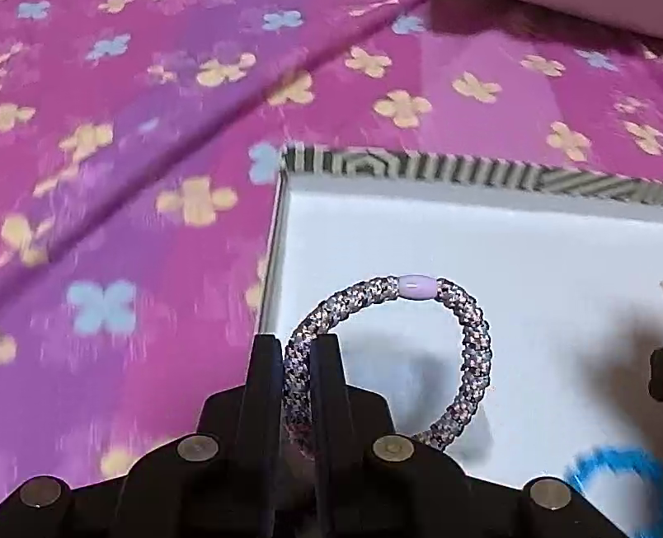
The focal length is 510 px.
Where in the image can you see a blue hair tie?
(628, 491)

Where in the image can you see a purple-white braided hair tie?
(451, 318)

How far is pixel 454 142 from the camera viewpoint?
0.327 metres

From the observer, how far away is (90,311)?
237mm

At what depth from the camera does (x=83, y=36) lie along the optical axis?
0.385m

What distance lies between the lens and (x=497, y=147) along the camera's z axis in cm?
32.9

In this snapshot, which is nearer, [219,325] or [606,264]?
[219,325]

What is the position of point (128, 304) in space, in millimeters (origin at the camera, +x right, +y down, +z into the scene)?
(-102, 19, 241)

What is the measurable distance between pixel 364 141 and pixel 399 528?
0.277 meters

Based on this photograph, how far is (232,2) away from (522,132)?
0.292 metres

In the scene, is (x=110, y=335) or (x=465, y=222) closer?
(x=110, y=335)

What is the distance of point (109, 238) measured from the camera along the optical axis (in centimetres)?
26.1

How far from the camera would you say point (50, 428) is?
0.200 meters

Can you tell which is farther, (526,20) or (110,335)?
(526,20)

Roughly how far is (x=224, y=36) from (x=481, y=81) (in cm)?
21.6

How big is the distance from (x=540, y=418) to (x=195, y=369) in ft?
0.536

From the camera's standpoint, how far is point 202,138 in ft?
0.984

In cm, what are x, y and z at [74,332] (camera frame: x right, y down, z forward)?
(-12.7, 3.4, 22.9)

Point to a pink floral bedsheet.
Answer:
[51,128]

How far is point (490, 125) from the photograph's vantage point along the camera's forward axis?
342 millimetres
